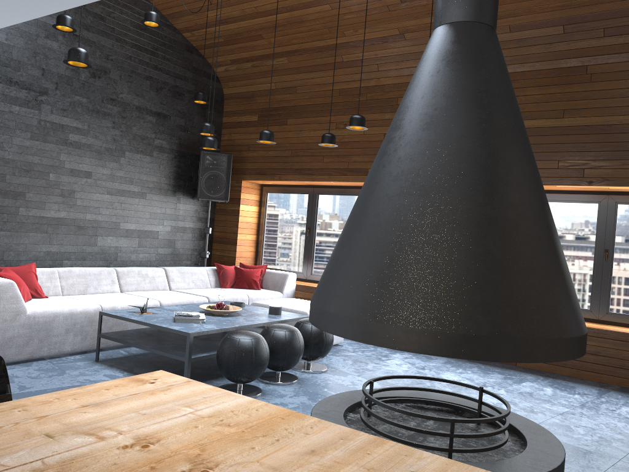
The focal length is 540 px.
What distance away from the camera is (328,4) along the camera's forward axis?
20.7ft

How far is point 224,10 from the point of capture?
22.8 feet

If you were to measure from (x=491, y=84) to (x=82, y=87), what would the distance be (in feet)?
18.4

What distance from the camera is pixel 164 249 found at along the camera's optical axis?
25.2 ft

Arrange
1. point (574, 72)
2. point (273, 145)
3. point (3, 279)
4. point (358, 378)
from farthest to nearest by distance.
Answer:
point (273, 145)
point (574, 72)
point (358, 378)
point (3, 279)

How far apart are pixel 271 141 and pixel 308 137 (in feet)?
6.50

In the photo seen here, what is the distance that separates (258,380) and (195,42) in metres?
5.29

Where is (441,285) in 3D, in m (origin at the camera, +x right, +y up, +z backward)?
(0.46, -0.18, -1.96)

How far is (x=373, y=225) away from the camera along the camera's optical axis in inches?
86.3

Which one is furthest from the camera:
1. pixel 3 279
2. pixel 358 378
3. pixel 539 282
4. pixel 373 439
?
pixel 358 378

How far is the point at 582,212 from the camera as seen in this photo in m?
6.01

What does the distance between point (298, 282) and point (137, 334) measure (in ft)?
10.9

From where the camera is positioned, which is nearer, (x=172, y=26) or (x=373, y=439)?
(x=373, y=439)

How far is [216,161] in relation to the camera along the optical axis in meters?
7.85

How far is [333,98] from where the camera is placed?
7.33 m

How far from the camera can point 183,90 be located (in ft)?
25.5

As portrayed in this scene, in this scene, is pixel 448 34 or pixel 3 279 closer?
pixel 448 34

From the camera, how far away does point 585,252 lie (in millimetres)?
5976

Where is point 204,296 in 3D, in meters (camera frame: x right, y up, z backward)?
(-1.25, -0.70, -6.19)

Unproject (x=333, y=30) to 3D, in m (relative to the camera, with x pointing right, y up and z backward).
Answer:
(0.24, 2.51, -6.69)

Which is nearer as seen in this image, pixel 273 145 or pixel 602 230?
pixel 602 230

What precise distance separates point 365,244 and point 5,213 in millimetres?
5089

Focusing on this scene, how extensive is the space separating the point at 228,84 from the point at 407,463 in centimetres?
774
